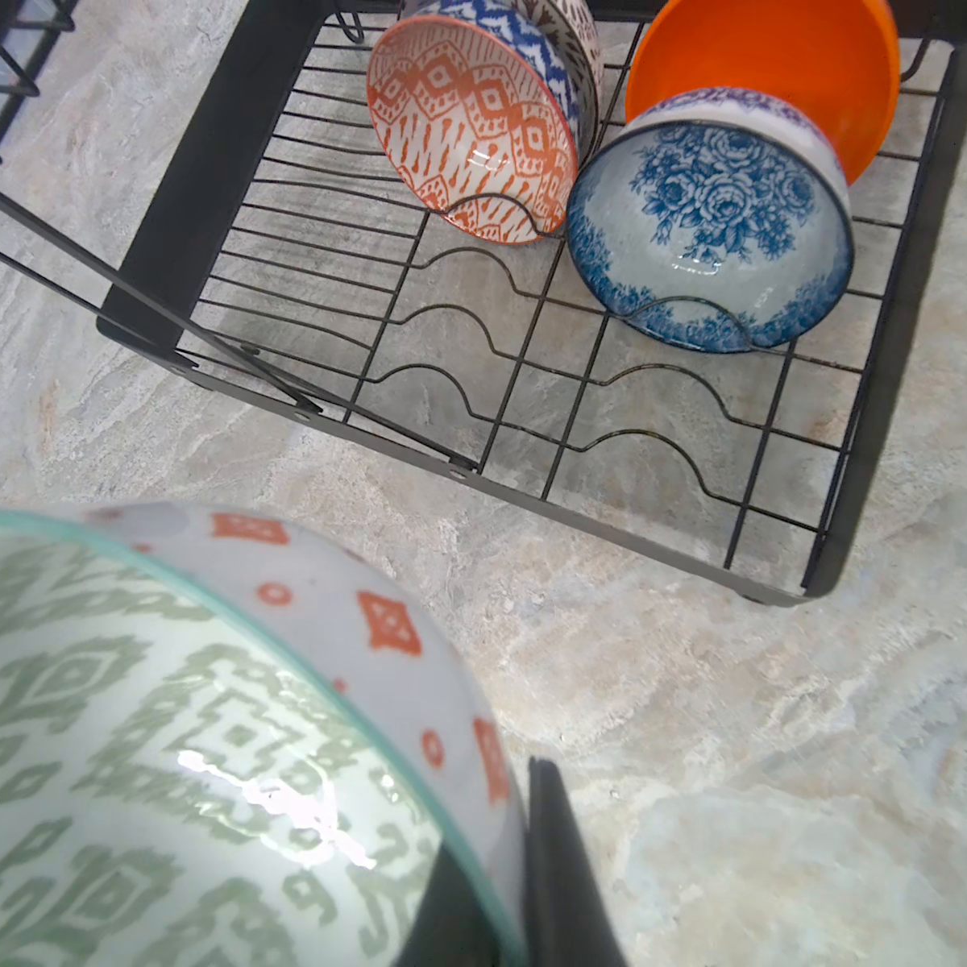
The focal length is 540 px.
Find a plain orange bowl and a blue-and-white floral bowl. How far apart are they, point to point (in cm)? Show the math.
Plain orange bowl: at (815, 51), depth ≈ 22.6 cm
Blue-and-white floral bowl: at (707, 219), depth ≈ 25.6 cm
Difference across the image ≈ 6.2 cm
Depth difference = 25.6 - 22.6 = 3.0 cm
Distance = √(difference across the image² + depth difference²) = √(6.2² + 3.0²) = 6.9 cm
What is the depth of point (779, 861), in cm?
23.7
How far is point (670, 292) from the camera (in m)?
0.288
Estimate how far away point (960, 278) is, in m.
0.270
